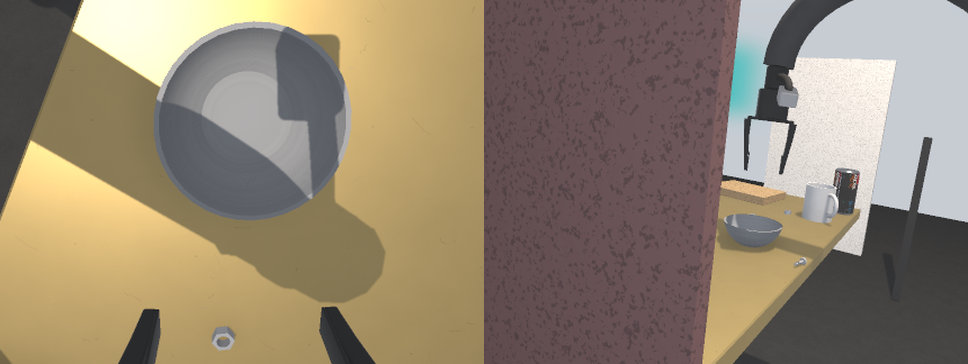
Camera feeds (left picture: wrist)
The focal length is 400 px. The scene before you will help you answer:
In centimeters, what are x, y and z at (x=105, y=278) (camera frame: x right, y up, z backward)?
(-10.4, -7.3, -29.4)

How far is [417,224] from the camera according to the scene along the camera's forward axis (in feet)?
0.987

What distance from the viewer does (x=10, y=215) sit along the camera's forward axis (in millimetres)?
272

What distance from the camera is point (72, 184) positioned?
0.269 m

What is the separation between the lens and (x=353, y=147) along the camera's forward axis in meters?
0.277

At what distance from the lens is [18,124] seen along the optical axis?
962mm

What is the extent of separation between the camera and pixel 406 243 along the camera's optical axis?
305mm

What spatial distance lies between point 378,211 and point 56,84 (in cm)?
23.8

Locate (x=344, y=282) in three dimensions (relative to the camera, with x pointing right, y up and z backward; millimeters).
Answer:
(80, -79, -312)

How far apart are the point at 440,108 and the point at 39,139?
0.877ft

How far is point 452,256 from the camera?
31.2 cm

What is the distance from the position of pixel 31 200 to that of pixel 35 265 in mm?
52

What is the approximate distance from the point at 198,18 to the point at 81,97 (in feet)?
0.291

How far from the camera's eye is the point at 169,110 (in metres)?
0.232

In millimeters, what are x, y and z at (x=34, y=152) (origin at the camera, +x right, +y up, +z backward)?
(-139, 20, -259)

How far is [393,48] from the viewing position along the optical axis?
25.9cm

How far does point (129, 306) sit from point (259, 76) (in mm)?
198
